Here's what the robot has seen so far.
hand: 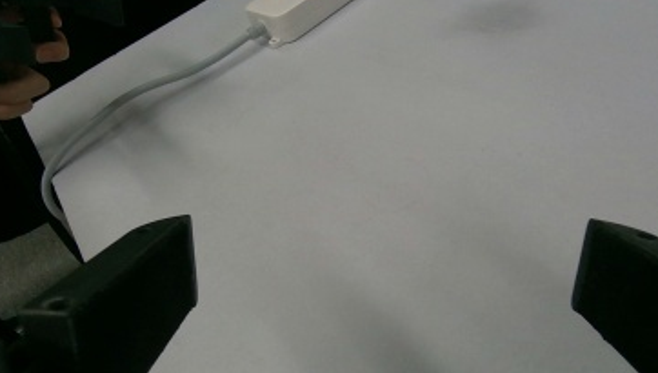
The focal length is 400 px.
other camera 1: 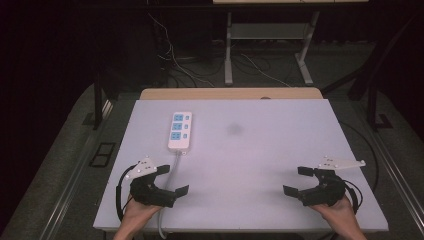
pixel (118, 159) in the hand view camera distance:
348 millimeters
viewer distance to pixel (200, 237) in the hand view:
252 millimeters
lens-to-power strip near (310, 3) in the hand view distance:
375 millimeters
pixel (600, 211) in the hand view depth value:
174 millimeters
